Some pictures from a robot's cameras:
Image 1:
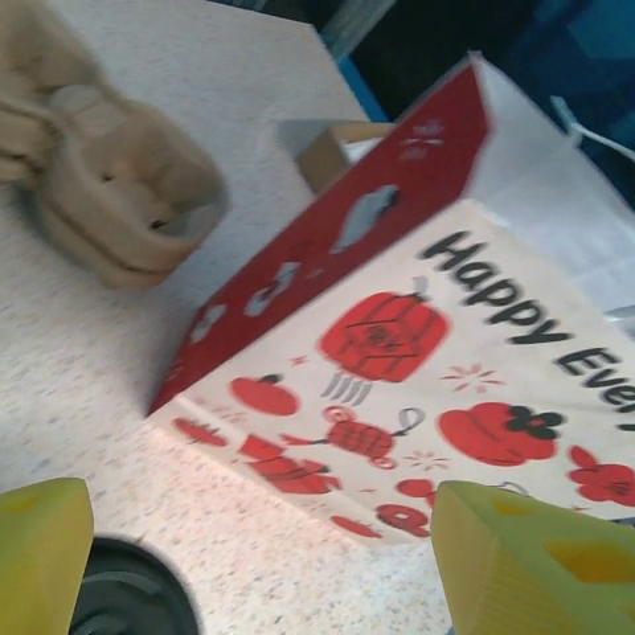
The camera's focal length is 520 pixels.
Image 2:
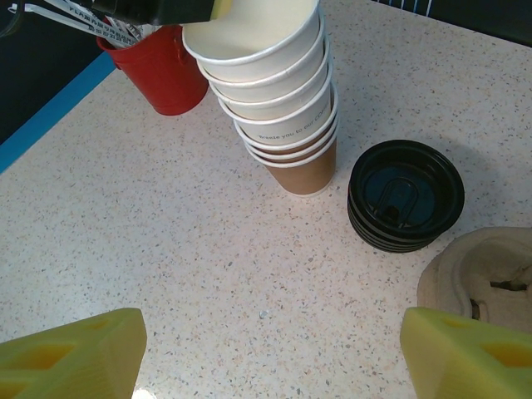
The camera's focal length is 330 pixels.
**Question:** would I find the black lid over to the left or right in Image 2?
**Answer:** Right

